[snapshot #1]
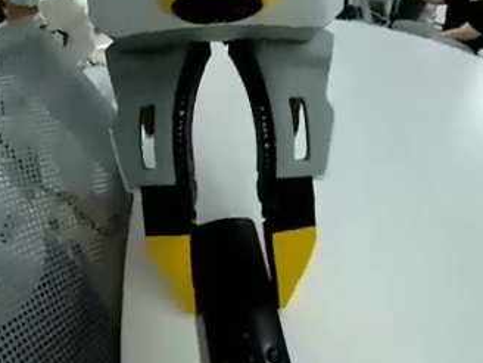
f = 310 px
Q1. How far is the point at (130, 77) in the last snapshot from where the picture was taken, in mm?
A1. The distance from the camera to the point at (130, 77) in the last snapshot is 124 mm.

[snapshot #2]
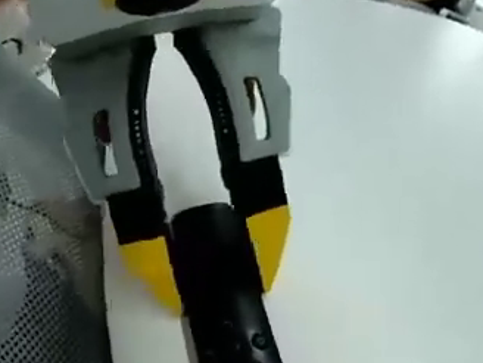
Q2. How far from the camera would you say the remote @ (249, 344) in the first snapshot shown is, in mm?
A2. Relative to the camera, the remote @ (249, 344) in the first snapshot shown sits at a depth of 134 mm.

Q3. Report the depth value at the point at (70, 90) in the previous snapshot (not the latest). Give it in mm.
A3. By my estimate, the point at (70, 90) in the previous snapshot (not the latest) is 217 mm from the camera.

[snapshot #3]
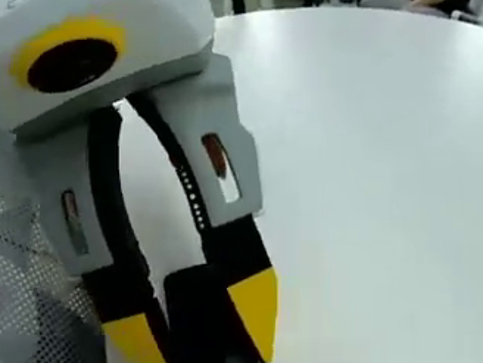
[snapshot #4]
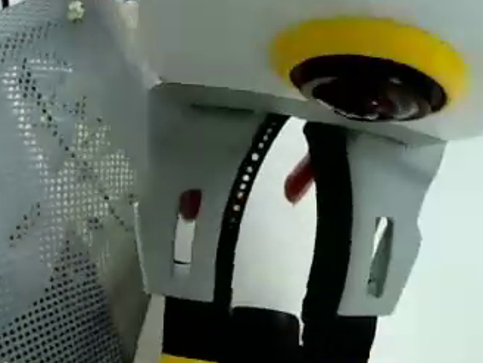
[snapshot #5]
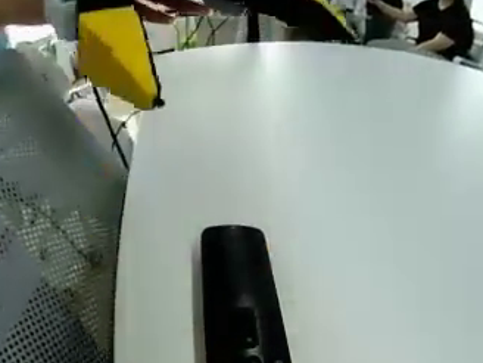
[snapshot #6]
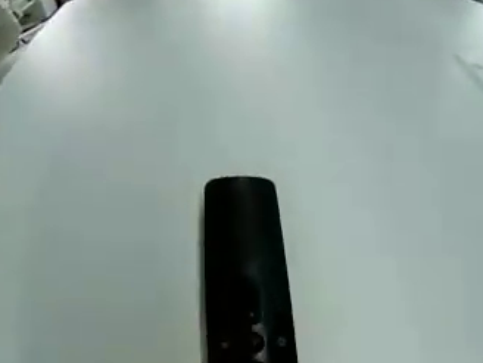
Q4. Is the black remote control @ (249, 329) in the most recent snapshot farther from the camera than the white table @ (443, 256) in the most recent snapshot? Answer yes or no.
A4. No.

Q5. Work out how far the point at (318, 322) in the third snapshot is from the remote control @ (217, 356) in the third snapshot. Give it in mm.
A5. The vector from the point at (318, 322) in the third snapshot to the remote control @ (217, 356) in the third snapshot has a length of 59 mm.

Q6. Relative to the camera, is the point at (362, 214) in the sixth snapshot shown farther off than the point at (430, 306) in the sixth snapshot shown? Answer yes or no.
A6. Yes.

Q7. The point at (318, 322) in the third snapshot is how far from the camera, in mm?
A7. Relative to the camera, the point at (318, 322) in the third snapshot sits at a depth of 151 mm.

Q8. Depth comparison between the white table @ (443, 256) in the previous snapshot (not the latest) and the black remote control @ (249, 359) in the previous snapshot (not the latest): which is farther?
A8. From the camera's viewpoint, the farther of the white table @ (443, 256) in the previous snapshot (not the latest) and the black remote control @ (249, 359) in the previous snapshot (not the latest) is the white table.

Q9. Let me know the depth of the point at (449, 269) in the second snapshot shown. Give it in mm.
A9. The point at (449, 269) in the second snapshot shown sits 169 mm from the camera.

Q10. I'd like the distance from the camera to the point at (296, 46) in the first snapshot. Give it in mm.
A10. The z-distance from the camera to the point at (296, 46) in the first snapshot is 120 mm.

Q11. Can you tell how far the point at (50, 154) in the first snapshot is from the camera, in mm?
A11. Seen from the camera, the point at (50, 154) in the first snapshot lies at a depth of 191 mm.

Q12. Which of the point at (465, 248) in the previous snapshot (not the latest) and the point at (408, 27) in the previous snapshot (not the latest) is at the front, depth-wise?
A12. Of the point at (465, 248) in the previous snapshot (not the latest) and the point at (408, 27) in the previous snapshot (not the latest), the one in front from the camera's view is the point at (465, 248) in the previous snapshot (not the latest).

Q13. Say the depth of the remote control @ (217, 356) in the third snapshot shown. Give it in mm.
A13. The camera's distance to the remote control @ (217, 356) in the third snapshot shown comes out to 130 mm.

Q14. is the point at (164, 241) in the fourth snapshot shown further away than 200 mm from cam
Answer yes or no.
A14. No.

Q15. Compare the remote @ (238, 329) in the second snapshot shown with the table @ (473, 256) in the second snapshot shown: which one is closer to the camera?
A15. Comparing how far the remote @ (238, 329) in the second snapshot shown and the table @ (473, 256) in the second snapshot shown are from the camera, the nearer is the remote.

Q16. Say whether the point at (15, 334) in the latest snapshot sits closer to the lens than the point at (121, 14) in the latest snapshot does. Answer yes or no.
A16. Yes.

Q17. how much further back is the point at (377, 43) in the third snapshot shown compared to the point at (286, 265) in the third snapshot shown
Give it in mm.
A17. The depth of the point at (377, 43) in the third snapshot shown minus the depth of the point at (286, 265) in the third snapshot shown comes out to 262 mm.

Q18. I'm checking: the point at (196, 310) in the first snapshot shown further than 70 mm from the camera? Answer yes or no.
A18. Yes.

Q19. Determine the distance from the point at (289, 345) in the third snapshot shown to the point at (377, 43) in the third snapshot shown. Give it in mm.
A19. Going straight from the point at (289, 345) in the third snapshot shown to the point at (377, 43) in the third snapshot shown covers 479 mm.

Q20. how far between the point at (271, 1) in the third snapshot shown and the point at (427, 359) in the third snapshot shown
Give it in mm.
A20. A straight line from the point at (271, 1) in the third snapshot shown to the point at (427, 359) in the third snapshot shown would be 2565 mm long.

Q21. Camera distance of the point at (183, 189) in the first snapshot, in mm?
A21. The point at (183, 189) in the first snapshot has a depth from the camera of 139 mm.

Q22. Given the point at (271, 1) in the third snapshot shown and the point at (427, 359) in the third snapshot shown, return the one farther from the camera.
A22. Of the point at (271, 1) in the third snapshot shown and the point at (427, 359) in the third snapshot shown, the one sitting further away is the point at (271, 1) in the third snapshot shown.

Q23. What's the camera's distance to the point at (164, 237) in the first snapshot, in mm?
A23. The point at (164, 237) in the first snapshot appears at a camera distance of 143 mm.

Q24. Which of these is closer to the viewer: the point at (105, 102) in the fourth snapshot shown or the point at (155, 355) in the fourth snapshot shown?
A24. Of the point at (155, 355) in the fourth snapshot shown and the point at (105, 102) in the fourth snapshot shown, the one nearer the lens is the point at (155, 355) in the fourth snapshot shown.

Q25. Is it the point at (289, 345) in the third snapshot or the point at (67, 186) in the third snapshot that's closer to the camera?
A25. Between the point at (289, 345) in the third snapshot and the point at (67, 186) in the third snapshot, the lens is nearest to the point at (67, 186) in the third snapshot.

